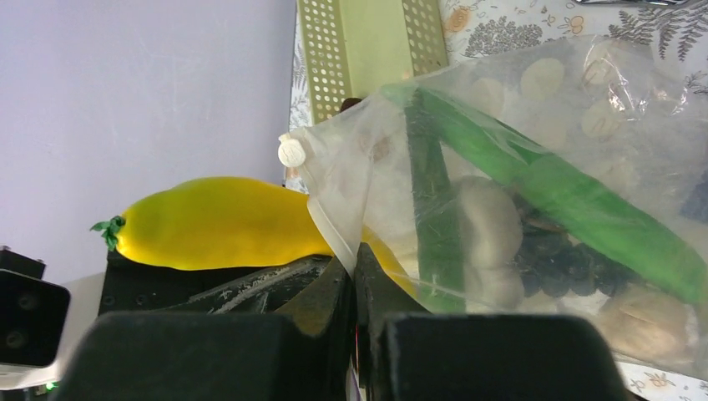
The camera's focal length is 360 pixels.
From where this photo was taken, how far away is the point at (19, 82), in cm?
The camera is 57.0cm from the point at (19, 82).
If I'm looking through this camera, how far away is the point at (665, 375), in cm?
The camera is 29.9cm from the point at (665, 375).
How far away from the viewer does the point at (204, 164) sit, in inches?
30.5in from the camera.
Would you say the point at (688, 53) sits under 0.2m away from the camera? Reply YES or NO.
NO
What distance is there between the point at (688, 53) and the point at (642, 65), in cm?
Around 2.8cm.
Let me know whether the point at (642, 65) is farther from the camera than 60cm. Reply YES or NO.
NO
